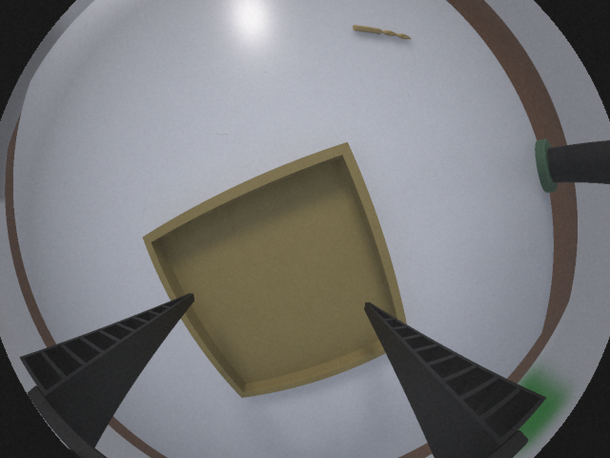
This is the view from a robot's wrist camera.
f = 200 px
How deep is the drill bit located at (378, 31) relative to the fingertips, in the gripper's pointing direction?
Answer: Approx. 2.7 cm.
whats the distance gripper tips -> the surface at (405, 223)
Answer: Approx. 10.9 cm.
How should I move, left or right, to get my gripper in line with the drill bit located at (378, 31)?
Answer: Right.
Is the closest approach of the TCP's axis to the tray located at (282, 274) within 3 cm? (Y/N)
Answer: Y.
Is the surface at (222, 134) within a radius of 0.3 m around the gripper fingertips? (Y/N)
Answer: Y.
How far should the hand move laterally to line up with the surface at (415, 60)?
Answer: 12.6 cm to the right.
